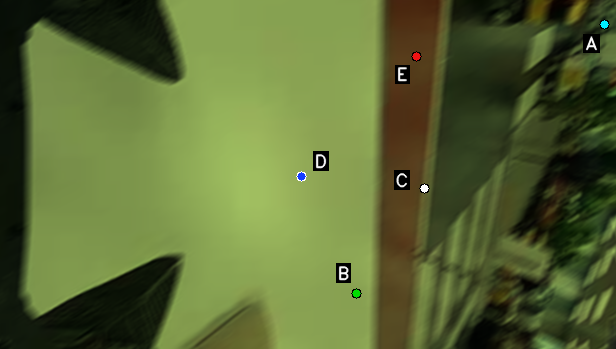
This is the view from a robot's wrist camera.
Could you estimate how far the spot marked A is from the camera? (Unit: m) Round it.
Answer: 11.0m
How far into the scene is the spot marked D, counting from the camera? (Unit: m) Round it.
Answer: 0.4m
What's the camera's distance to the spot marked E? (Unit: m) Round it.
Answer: 2.4m
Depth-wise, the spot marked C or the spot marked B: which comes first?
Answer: the spot marked B
